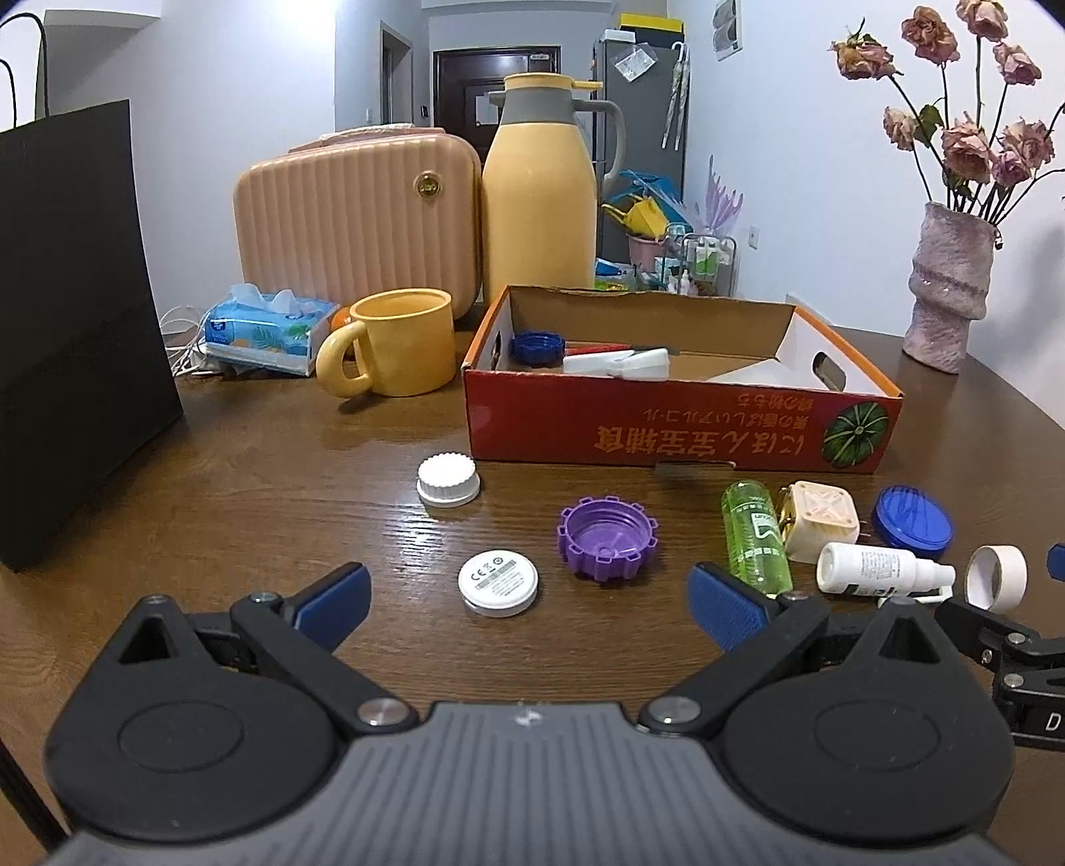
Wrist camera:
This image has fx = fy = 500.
The true width of the purple ridged cap @ (608, 539) is 52 mm.
The z-distance from the camera to the red cardboard box is 303 mm.
The real-world width of the white screw cap @ (449, 482) is close to 40 mm.
The camera depth at the white screw cap @ (449, 482) is 307 mm.
